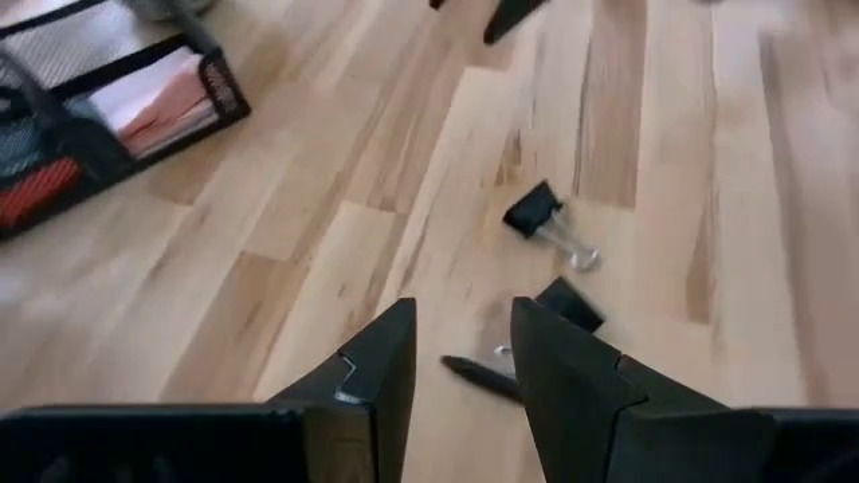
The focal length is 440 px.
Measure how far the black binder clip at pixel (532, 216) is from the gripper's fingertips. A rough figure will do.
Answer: Around 163 mm
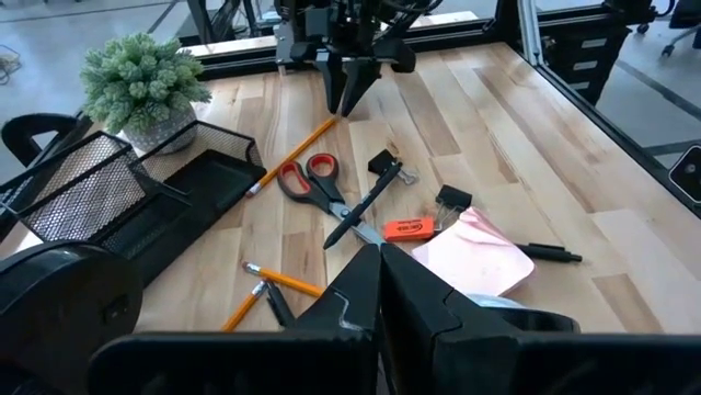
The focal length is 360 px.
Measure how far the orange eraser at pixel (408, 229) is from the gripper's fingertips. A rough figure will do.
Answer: Around 239 mm
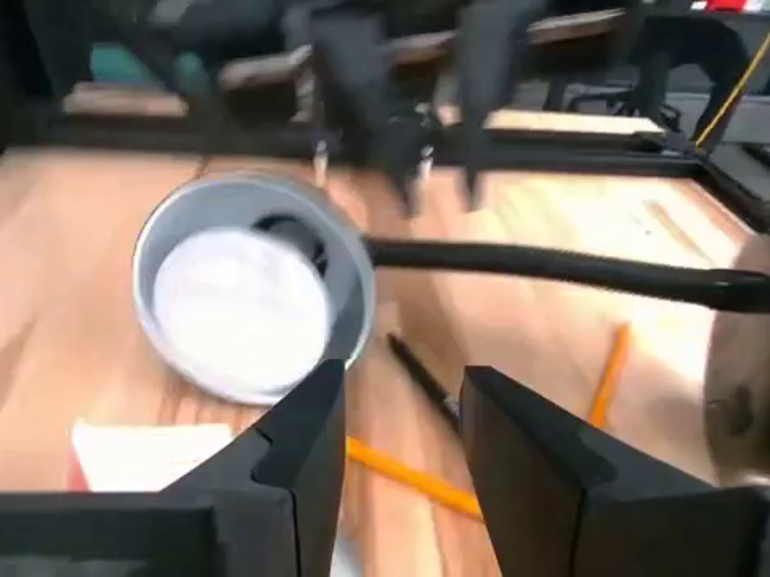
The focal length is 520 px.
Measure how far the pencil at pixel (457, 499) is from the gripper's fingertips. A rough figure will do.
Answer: Around 170 mm
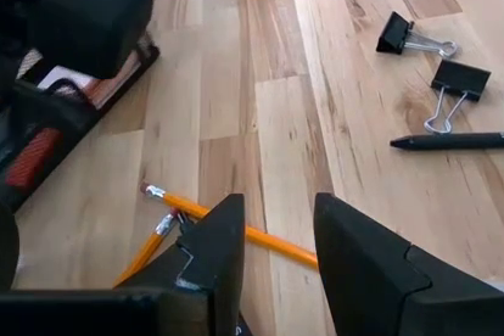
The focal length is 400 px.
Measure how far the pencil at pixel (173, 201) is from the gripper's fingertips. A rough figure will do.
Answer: Around 160 mm
